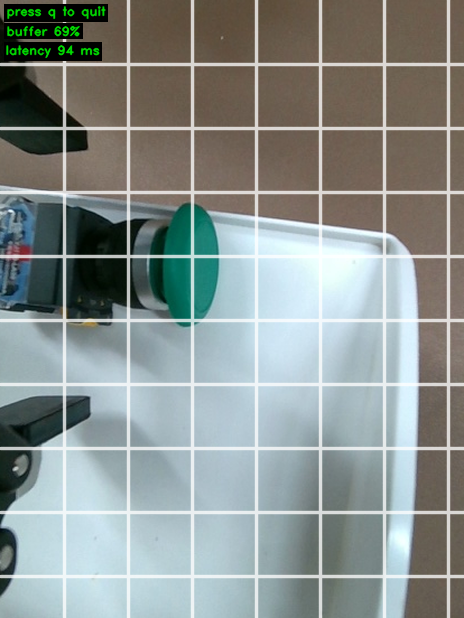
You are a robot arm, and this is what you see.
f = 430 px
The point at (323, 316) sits 6.5 in from the camera.
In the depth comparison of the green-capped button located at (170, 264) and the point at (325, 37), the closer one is the green-capped button located at (170, 264).
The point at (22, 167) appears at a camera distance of 10.7 in.
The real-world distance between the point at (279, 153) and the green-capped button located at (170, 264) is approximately 5.6 in.
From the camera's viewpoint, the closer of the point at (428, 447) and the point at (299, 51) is the point at (428, 447).
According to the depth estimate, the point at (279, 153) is 9.5 in from the camera.
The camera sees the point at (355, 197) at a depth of 9.1 in.
